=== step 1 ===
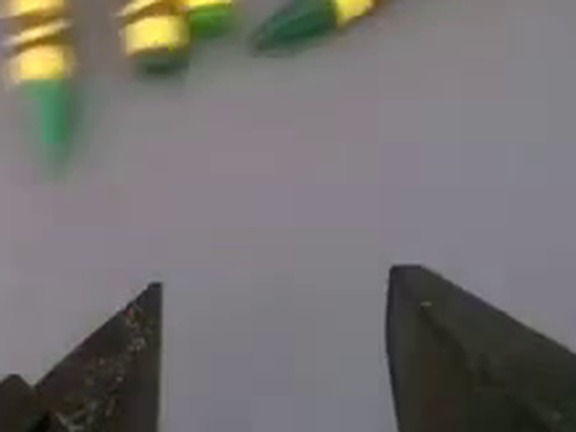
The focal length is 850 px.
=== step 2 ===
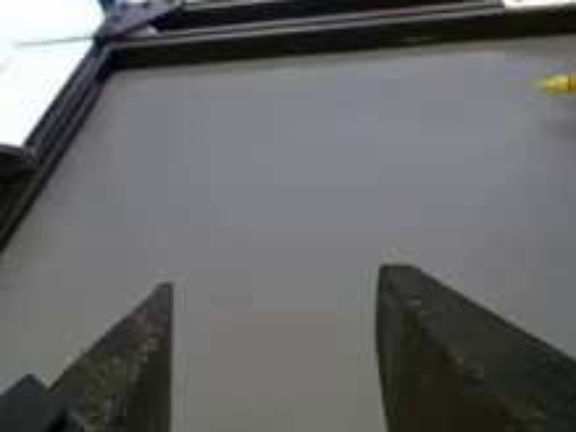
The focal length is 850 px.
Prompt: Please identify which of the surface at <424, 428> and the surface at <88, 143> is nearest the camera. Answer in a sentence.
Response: The nearer one is the surface at <424, 428>.

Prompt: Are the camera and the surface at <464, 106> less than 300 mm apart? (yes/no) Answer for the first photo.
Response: yes

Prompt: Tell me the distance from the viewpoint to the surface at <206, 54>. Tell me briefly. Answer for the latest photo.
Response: Approximately 607 mm.

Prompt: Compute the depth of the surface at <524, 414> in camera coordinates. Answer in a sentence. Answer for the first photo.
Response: I'd say 72 mm.

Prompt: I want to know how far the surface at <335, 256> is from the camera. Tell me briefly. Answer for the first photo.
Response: 135 mm from the camera.

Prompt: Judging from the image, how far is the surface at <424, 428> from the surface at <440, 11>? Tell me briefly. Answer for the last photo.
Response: Approximately 520 mm.

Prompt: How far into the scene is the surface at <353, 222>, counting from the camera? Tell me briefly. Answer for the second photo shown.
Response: Maybe 445 mm.

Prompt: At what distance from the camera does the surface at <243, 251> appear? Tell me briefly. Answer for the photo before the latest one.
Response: Somewhere near 136 mm.

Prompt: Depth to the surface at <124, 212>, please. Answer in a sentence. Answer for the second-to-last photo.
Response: It's 136 mm away.

